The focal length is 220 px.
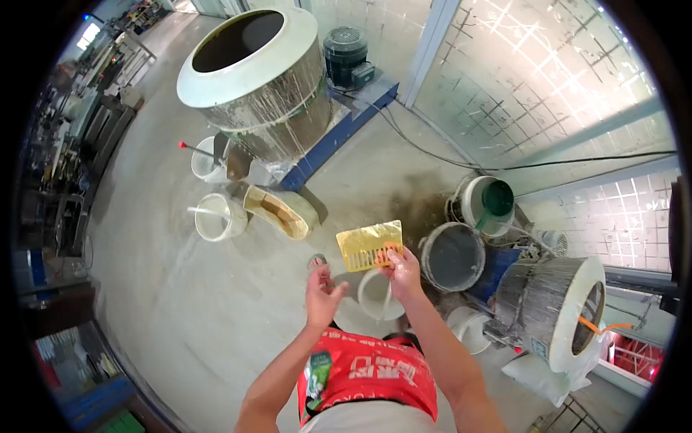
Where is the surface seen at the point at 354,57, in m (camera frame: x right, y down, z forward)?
(0.026, -0.871, 0.842)

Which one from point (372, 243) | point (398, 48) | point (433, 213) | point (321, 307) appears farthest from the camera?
point (433, 213)

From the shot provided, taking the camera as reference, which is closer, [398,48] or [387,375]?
[387,375]

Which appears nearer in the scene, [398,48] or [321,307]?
[321,307]

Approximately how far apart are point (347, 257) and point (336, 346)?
0.28 metres

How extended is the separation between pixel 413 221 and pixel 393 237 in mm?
857

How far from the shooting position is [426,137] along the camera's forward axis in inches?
52.19

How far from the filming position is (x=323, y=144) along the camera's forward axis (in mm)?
1053

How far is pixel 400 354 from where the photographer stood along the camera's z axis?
594mm

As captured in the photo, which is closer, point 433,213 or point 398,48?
point 398,48

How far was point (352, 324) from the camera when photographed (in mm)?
1269

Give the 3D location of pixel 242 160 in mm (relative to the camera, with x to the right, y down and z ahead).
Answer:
(-491, -333, 895)

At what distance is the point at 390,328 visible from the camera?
1.21 metres

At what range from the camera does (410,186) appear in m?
1.32

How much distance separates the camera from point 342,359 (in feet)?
1.75

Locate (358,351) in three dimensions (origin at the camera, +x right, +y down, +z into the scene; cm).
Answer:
(2.4, 33.7, 56.8)

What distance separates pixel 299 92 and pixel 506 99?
94.0cm

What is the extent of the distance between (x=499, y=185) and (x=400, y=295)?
3.360 feet

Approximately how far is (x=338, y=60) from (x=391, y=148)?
2.135ft

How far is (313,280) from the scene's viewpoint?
0.49 m

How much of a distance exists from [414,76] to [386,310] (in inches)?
50.68

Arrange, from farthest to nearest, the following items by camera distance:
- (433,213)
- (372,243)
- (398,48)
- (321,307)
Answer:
(433,213), (398,48), (372,243), (321,307)

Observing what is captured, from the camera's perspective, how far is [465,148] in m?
1.29
